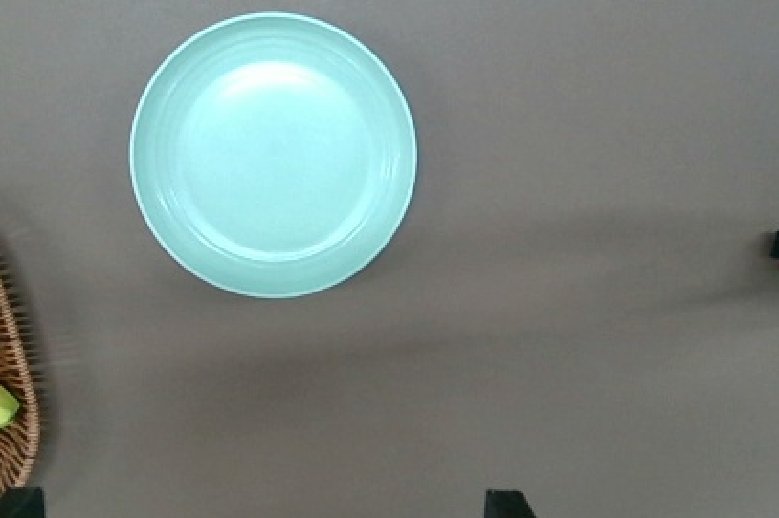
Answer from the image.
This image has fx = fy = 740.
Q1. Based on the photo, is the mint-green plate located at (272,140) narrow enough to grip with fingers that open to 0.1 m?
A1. no

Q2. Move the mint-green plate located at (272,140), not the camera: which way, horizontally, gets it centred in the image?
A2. right

